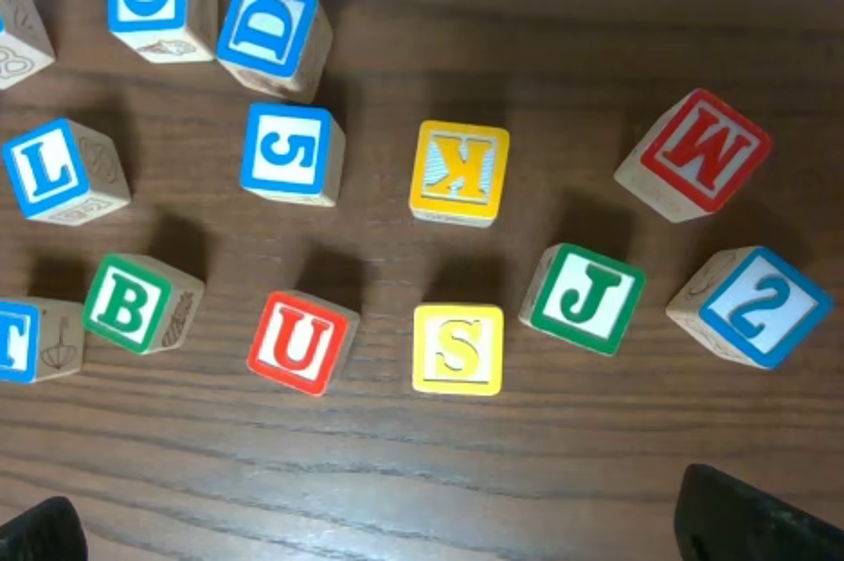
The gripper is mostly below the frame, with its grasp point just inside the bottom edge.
How much reach is still needed along the approach axis to get level with the yellow cube at [457, 367]? Use a full sentence. The forward distance from the fingertips along the gripper's axis to the yellow cube at [457, 367] is 10 cm.
What three-part shift, in the hand's frame, reaches the green-topped cube at [585, 290]? Use a full sentence. Reaching the green-topped cube at [585, 290] means the fingers travel 7 cm to the right, 0 cm up and 11 cm forward.
Sideways adjustment for the yellow cube at [457, 367]? Use a full sentence. For the fingers to line up with the yellow cube at [457, 367], the hand should shift 3 cm to the right.
